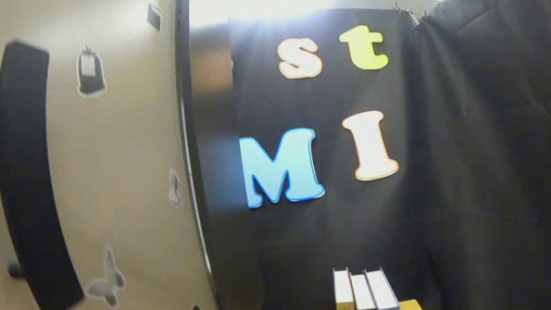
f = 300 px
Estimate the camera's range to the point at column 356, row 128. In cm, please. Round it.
approximately 107 cm
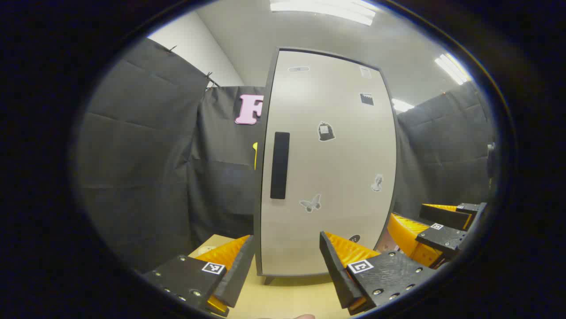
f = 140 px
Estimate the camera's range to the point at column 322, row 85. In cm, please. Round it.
approximately 32 cm
